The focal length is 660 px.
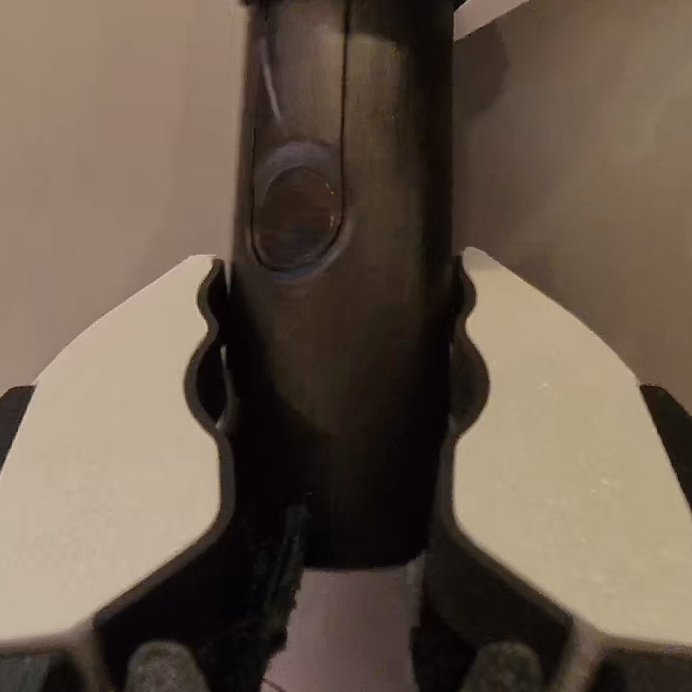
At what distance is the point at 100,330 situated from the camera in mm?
101

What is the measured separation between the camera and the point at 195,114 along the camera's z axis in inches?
7.06

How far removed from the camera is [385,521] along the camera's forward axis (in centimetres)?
10.2

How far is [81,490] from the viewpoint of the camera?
0.08 meters

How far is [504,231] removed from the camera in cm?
18.0

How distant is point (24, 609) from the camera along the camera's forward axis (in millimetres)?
64
